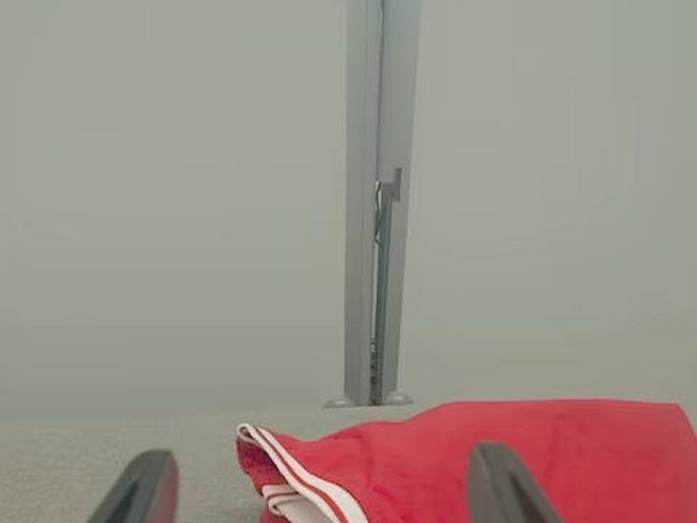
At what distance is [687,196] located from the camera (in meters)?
0.698

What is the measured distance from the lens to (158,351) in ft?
2.299

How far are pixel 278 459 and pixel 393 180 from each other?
0.399m

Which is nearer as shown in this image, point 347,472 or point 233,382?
point 347,472

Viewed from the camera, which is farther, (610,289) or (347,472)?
(610,289)

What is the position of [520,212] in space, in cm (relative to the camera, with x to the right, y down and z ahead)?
(15.9, -4.4, 68.8)

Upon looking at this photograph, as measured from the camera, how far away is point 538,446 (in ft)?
1.027

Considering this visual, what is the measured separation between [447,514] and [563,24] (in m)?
0.483

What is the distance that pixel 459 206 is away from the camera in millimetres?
682

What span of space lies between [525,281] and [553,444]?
411 millimetres

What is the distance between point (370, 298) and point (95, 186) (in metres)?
0.274

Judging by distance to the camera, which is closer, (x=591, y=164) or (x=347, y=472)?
(x=347, y=472)

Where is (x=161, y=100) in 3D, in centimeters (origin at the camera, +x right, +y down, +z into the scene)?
(-16.0, -13.7, 62.4)

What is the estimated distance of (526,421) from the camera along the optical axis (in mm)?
327

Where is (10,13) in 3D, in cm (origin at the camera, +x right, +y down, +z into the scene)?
(-27.3, -19.9, 58.6)

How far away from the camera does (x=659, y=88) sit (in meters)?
0.662

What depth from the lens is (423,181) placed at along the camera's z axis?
0.669 metres

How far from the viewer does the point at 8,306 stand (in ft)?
2.179

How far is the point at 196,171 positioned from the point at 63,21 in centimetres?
15.9

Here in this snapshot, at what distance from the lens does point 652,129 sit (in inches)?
26.53

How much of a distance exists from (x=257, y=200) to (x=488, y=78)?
8.94 inches
